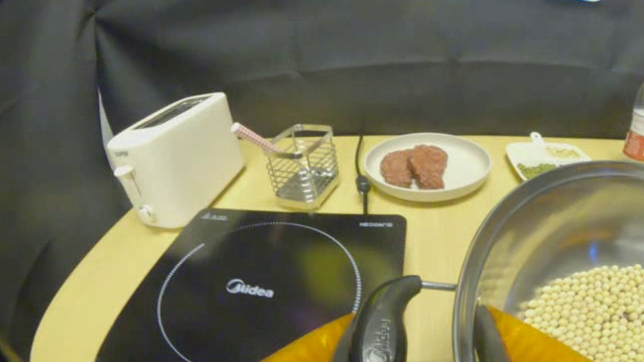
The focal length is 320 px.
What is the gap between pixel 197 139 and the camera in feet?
1.672

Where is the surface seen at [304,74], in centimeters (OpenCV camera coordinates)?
(-5.0, -26.2, 66.8)

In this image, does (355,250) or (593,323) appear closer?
(593,323)

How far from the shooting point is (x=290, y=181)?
0.471 m

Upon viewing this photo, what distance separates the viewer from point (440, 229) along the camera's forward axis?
39.4 centimetres

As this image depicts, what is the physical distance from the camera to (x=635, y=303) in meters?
0.123

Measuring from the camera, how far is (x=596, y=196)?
0.532ft

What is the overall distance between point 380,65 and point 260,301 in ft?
1.807

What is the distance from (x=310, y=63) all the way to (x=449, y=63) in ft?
0.973

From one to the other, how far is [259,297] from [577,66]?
74.7cm

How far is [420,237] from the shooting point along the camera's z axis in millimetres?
388

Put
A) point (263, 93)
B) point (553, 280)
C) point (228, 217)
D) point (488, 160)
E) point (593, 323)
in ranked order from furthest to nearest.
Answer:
1. point (263, 93)
2. point (488, 160)
3. point (228, 217)
4. point (553, 280)
5. point (593, 323)

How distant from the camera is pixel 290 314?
10.10 inches

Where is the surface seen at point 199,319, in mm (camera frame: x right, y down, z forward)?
(-126, 145, 263)

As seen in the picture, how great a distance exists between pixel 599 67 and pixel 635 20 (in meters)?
0.183

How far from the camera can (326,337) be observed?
0.114m

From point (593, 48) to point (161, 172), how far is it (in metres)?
0.867

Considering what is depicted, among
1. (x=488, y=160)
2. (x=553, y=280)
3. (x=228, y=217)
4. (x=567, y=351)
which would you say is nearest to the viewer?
(x=567, y=351)

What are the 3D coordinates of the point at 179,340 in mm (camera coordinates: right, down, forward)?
(-146, 162, 241)

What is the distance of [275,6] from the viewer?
59.6 centimetres

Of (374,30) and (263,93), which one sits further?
(263,93)

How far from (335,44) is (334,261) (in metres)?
0.514

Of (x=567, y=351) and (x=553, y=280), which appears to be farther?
(x=553, y=280)
